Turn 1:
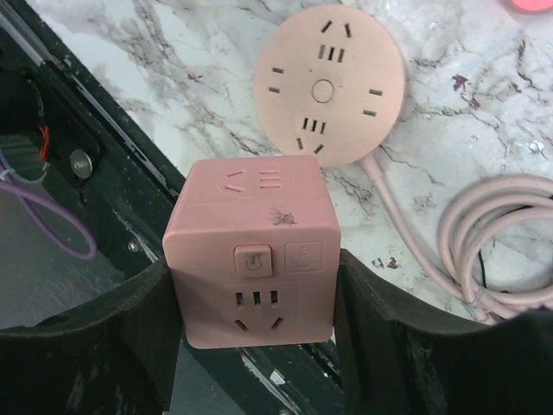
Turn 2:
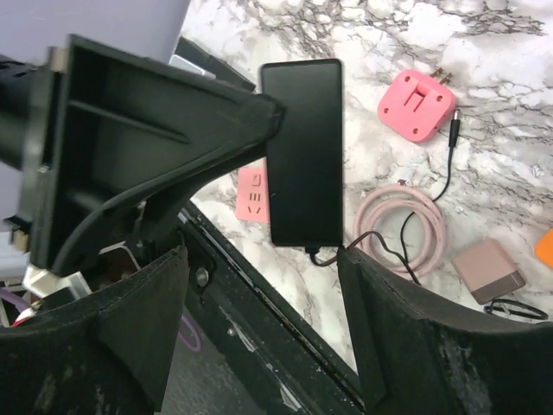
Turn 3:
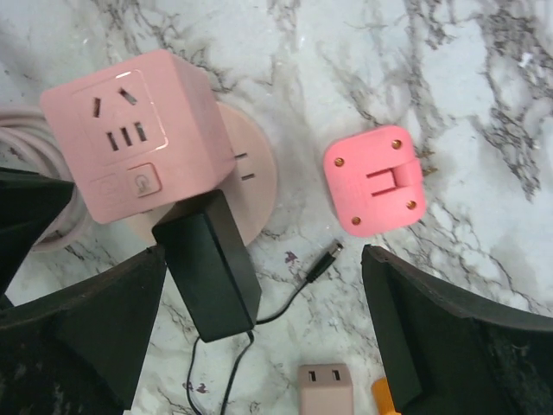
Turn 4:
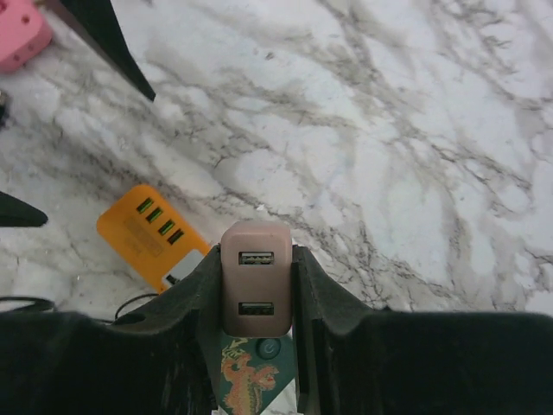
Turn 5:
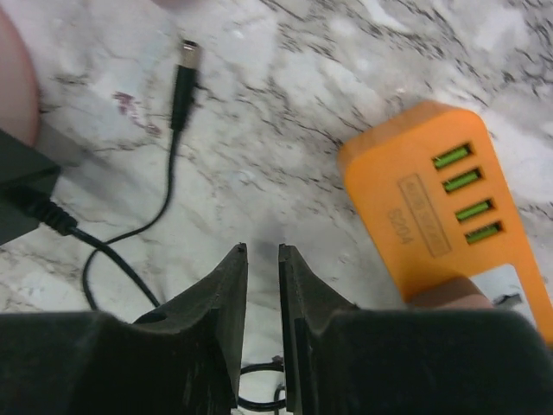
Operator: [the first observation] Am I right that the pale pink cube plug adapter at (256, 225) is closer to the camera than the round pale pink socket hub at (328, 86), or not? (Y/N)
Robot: Y
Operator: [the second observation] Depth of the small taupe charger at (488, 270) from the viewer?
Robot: approx. 28.5 cm
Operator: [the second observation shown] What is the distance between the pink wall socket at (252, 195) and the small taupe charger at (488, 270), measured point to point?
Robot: approx. 23.7 cm
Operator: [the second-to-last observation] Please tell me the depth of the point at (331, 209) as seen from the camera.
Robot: approx. 30.8 cm
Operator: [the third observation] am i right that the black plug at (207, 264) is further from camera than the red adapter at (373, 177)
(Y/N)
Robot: N
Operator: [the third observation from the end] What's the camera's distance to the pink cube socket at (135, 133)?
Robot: approx. 13.7 cm
